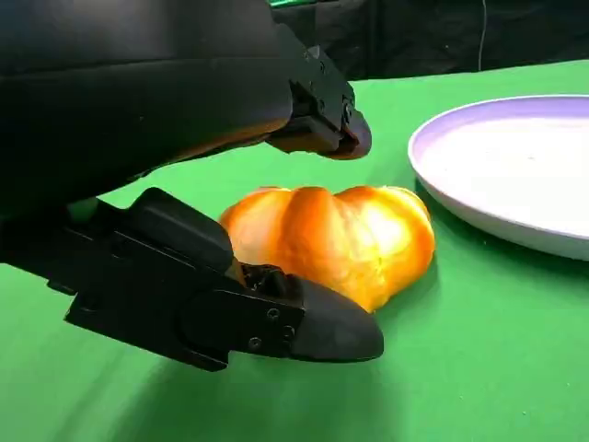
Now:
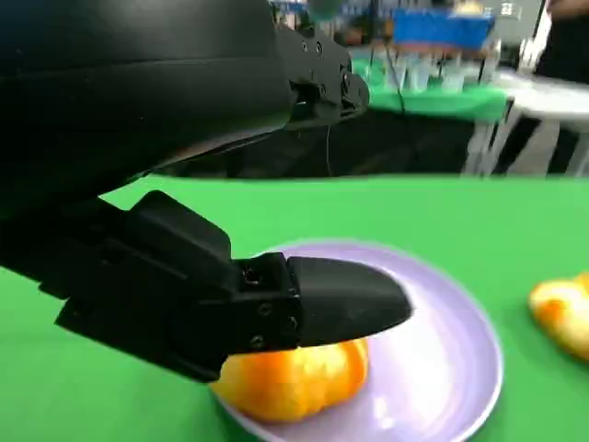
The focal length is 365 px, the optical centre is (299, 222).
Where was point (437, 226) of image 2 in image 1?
out of view
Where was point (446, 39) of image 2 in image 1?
out of view
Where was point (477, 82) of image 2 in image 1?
out of view
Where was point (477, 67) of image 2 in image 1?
out of view
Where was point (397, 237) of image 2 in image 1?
out of view
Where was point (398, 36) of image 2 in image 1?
out of view
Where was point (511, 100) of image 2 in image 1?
out of view
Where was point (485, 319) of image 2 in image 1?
out of view
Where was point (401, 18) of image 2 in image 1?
out of view
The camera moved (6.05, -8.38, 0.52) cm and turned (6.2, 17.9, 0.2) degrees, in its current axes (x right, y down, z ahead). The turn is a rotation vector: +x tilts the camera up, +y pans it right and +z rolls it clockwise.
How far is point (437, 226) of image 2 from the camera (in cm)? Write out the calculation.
Same point in image 1: out of view, so can't triangulate
Estimated depth ≈ 42.5 cm
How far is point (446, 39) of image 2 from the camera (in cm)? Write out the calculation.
Same point in image 1: out of view, so can't triangulate
Estimated depth ≈ 88.9 cm
